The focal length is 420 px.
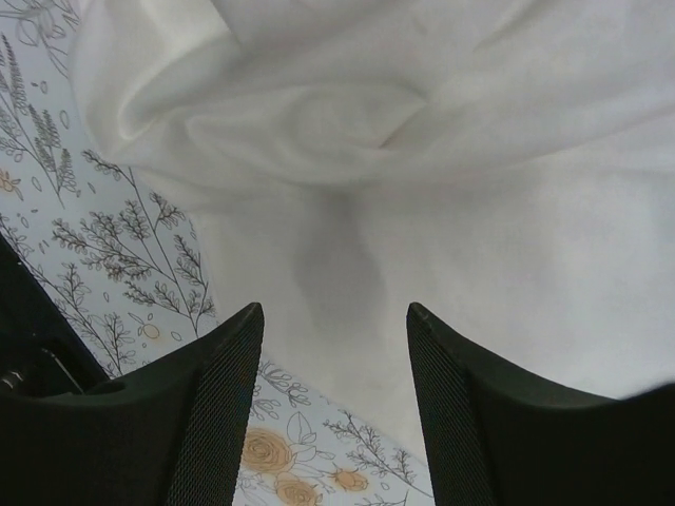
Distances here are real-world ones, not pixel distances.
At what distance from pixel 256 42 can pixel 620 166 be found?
0.441 ft

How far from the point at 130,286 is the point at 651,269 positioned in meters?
0.23

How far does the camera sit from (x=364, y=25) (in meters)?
0.13

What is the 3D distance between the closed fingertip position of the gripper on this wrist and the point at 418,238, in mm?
48

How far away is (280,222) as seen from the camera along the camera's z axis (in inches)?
6.90

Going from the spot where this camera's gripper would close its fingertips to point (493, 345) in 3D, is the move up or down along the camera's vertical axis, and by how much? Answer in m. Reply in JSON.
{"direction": "down", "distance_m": 0.021}

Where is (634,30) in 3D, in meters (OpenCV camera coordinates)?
(0.092, -0.070, 0.127)

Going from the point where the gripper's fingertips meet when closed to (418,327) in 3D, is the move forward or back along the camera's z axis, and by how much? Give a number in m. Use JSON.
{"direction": "back", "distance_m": 0.020}

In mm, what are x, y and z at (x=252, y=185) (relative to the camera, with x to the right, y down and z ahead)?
(-35, -29, 168)

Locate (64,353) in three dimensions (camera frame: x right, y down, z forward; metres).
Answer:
(-0.154, 0.054, 0.232)

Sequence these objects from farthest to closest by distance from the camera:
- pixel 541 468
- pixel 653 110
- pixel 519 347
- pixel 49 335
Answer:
pixel 49 335 > pixel 519 347 > pixel 653 110 > pixel 541 468

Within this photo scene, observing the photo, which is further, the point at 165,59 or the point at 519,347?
the point at 519,347

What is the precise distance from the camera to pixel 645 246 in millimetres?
157

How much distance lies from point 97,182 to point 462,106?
154 millimetres

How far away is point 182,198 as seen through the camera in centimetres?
17.4

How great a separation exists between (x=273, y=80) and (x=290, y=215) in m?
0.05

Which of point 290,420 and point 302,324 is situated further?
point 290,420

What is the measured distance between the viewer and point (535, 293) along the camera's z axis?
0.566 feet

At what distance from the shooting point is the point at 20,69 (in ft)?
0.53

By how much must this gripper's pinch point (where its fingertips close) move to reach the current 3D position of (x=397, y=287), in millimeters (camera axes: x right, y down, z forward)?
(27, -6, 32)

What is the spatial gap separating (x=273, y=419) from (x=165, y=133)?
159 mm

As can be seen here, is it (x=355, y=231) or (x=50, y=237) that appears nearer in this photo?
(x=355, y=231)

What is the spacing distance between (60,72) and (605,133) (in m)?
0.20

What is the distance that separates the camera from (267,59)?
0.14 m

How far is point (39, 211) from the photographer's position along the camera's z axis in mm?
190

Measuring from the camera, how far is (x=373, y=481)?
24.2 cm

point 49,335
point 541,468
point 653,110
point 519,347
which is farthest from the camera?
point 49,335
